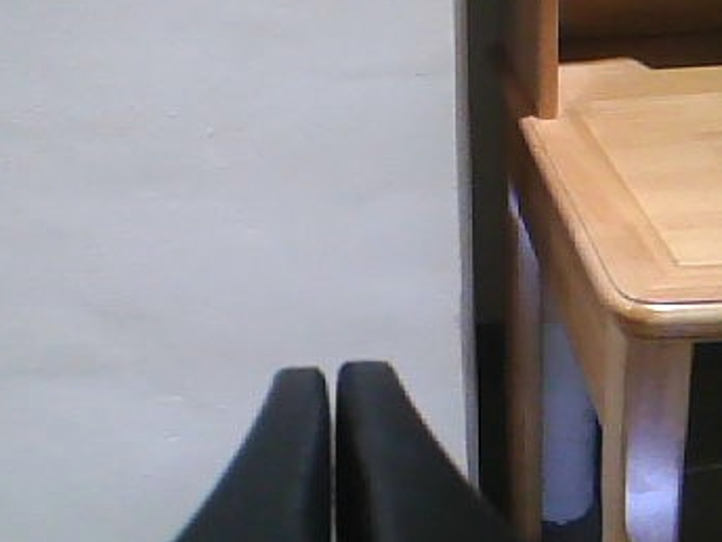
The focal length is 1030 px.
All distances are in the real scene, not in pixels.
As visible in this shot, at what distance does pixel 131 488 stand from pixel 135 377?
0.12 meters

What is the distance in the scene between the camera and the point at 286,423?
0.10m

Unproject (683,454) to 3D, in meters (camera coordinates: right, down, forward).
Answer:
(0.188, 0.106, 0.632)

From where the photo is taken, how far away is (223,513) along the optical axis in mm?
89

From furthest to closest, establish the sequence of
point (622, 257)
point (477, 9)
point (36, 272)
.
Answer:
point (477, 9)
point (36, 272)
point (622, 257)

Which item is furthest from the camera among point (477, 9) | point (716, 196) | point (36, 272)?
point (477, 9)

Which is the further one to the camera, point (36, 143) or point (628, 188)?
point (36, 143)

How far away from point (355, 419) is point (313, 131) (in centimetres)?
73.4

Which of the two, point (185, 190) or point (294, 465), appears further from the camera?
point (185, 190)

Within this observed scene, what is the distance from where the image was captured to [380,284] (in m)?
0.89

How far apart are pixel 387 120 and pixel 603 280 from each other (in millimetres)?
281

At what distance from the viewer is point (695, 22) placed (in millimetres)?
1005

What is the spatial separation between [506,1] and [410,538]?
0.89 metres

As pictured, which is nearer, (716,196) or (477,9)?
(716,196)

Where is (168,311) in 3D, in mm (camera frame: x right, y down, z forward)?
(-165, 35, 903)

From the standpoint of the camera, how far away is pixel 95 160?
0.84 meters

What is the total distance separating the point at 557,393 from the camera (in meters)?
1.19

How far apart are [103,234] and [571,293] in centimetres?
39.6

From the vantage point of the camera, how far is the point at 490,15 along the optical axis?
38.93 inches

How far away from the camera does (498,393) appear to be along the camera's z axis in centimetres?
118.1

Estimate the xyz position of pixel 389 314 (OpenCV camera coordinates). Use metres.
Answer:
(0.025, 0.037, 0.904)

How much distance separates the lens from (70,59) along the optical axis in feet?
2.62

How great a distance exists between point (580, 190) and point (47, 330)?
0.48 m
